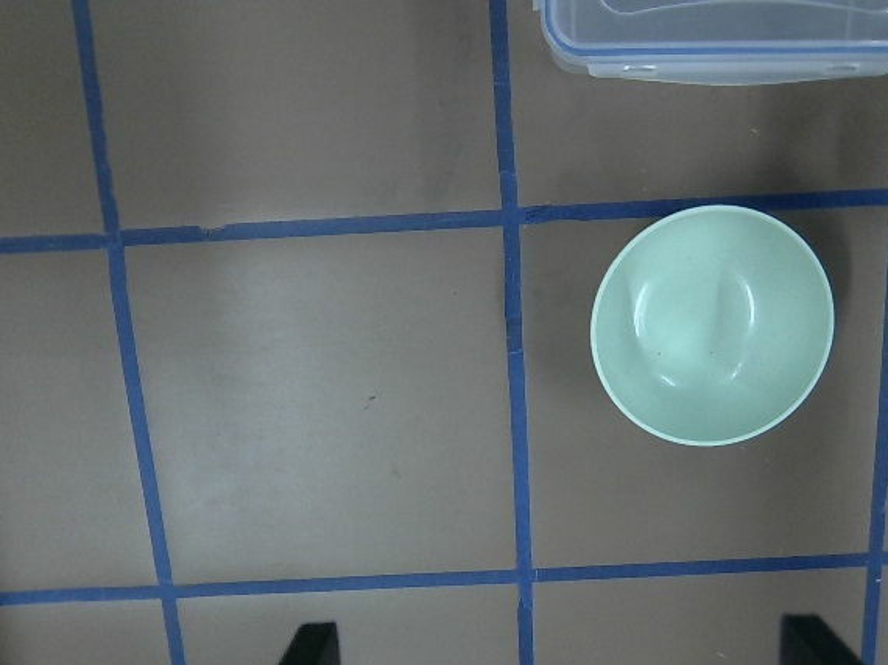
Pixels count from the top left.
Operator: For a two-finger grasp, how wide is the green bowl? (in inches)
Robot: 5.3
Operator: From this vantage point, how far off is the green bowl? (in inches)
Robot: 17.6
